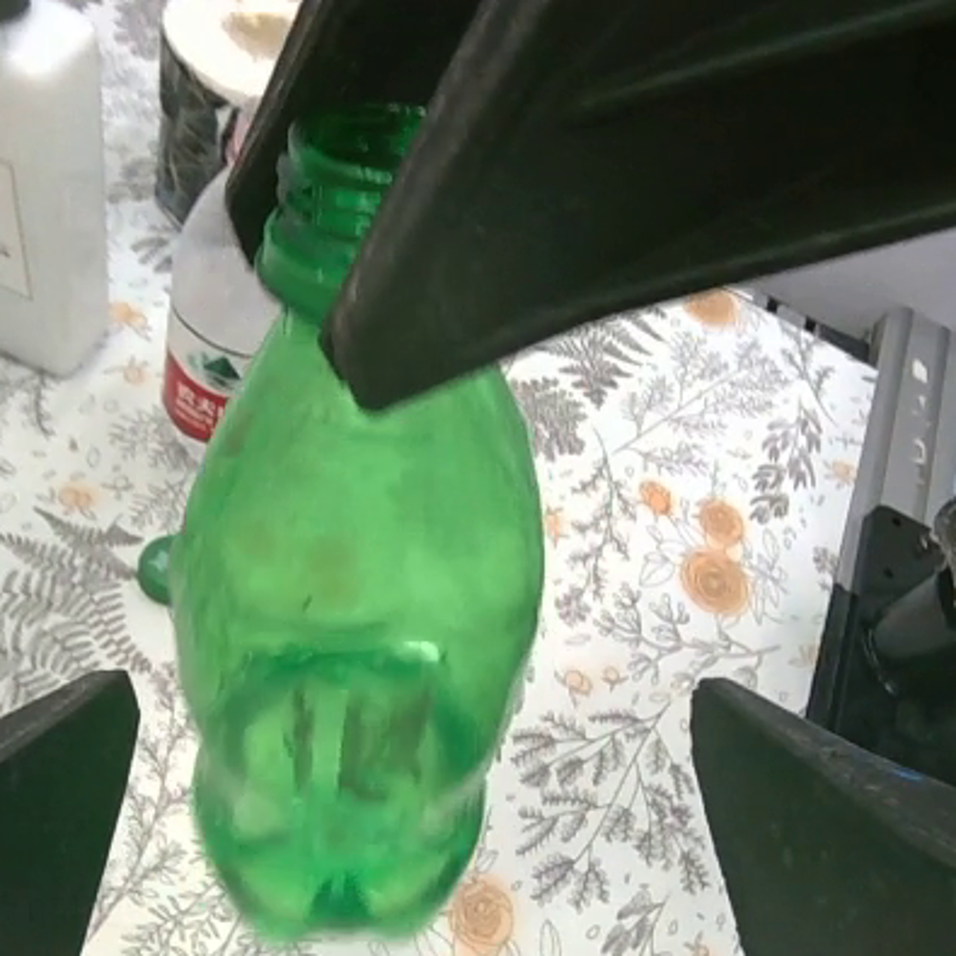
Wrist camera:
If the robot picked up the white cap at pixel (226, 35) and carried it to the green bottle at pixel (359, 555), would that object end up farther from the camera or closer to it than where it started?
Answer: closer
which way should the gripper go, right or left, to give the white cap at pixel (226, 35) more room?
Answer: right
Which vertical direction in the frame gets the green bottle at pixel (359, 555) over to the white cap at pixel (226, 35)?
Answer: up
